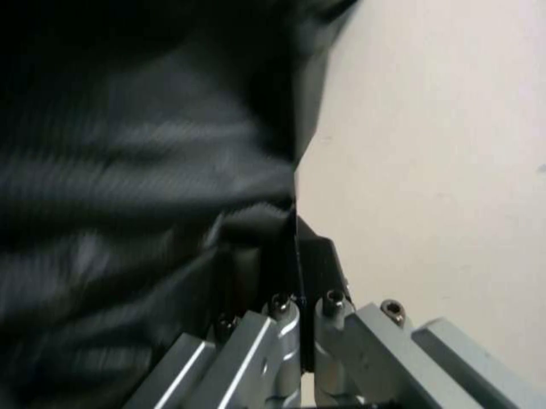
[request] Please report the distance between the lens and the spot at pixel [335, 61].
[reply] about 34.4 cm
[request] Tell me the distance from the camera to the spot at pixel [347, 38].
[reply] about 33.6 cm
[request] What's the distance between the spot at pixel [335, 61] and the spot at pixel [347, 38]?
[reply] about 2.3 cm
